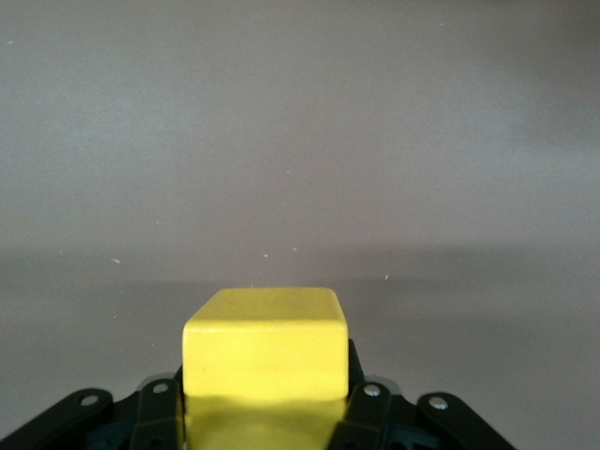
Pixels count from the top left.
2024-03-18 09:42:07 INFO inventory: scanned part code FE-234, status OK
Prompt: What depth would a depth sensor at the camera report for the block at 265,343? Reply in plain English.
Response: Somewhere near 10.5 cm.

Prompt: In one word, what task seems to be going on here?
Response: Grasping

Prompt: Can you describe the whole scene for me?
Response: A yellow block with rounded edges sits between the black fingers of a gripper at the bottom of the view. Behind it is a plain grey surface with a few small pale specks and some soft shadows. Round metal screw heads can be seen on the black gripper parts.

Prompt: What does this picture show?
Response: It shows a yellow block between two black gripper fingers in front of a plain grey surface.

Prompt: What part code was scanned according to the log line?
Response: The scanned part code was FE-234.

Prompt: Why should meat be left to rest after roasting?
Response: Resting lets the juices settle back through the meat, so less is lost when it is carved.

